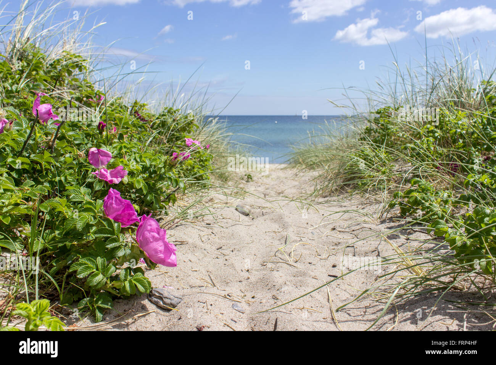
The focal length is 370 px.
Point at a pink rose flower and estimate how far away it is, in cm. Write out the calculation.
Pixel: (155, 242)
Opposite edges: (140, 219), (172, 267)
Apparent size = √((172 - 140)² + (267 - 219)²) = 58 px
Physical size ≈ 8.4 cm
Depth = focal length · physical size / apparent size = 370 · 8.4 / 58 = 53.6 cm
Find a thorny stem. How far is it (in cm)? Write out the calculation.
Pixel: (59, 127)
Opposite edges: (50, 152), (72, 97)
Apparent size = √((72 - 50)² + (152 - 97)²) = 59 px
Physical size ≈ 10.8 cm
Depth = focal length · physical size / apparent size = 370 · 10.8 / 59 = 67.7 cm
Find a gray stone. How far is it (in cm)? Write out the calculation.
Pixel: (164, 298)
Opposite edges: (148, 294), (180, 302)
Apparent size = √((180 - 148)² + (302 - 294)²) = 33 px
Physical size ≈ 5.5 cm
Depth = focal length · physical size / apparent size = 370 · 5.5 / 33 = 61.7 cm
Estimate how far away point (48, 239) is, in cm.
57.2
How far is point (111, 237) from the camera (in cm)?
56.6
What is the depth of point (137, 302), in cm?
61.2
